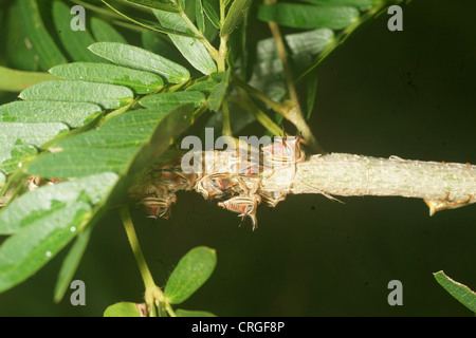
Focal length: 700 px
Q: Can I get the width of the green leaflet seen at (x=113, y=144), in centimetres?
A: I'd say 1.2 centimetres.
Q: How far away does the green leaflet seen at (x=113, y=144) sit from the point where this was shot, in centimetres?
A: I'd say 16.0 centimetres.
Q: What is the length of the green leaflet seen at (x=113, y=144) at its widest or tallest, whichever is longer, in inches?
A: Best guess, 1.5 inches.
